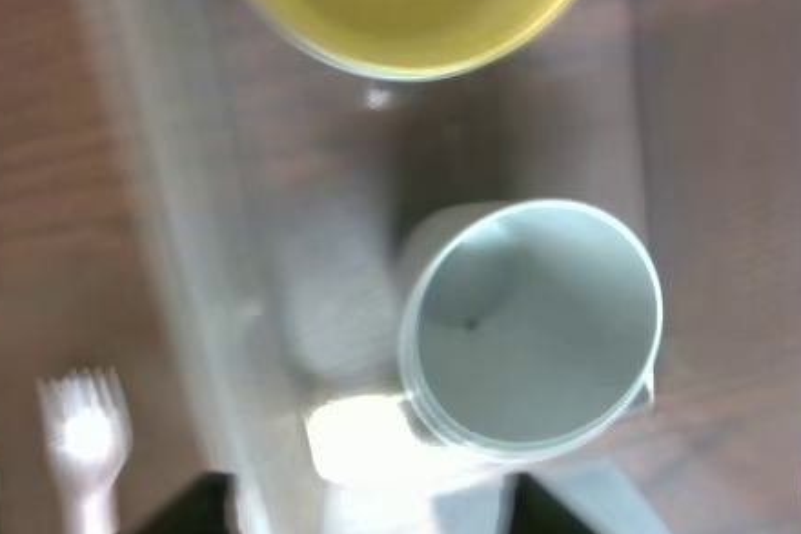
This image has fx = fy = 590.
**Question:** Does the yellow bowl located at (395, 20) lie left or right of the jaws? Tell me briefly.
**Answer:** Right.

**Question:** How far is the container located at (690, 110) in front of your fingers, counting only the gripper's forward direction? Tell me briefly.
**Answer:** Around 181 mm forward.

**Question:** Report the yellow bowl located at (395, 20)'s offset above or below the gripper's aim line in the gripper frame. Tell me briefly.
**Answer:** It's 68 mm up.

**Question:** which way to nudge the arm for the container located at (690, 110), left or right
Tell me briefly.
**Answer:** Confirmed: right.

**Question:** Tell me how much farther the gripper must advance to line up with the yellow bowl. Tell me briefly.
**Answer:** Approx. 145 mm.

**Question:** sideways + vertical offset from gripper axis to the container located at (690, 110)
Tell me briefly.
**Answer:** You'd move 138 mm right and 34 mm up.

